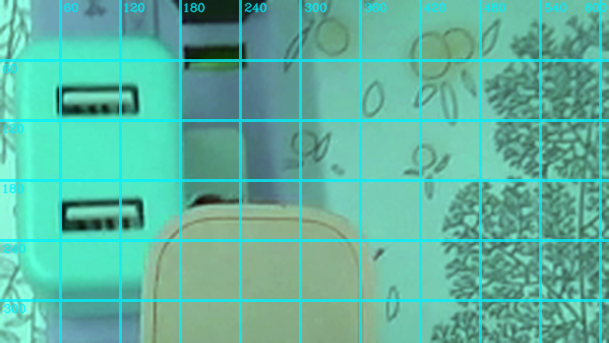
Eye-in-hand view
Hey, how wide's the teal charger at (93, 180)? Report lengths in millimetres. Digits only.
25
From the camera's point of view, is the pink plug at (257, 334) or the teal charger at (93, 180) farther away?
teal charger
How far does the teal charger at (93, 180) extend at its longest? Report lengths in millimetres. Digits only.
44
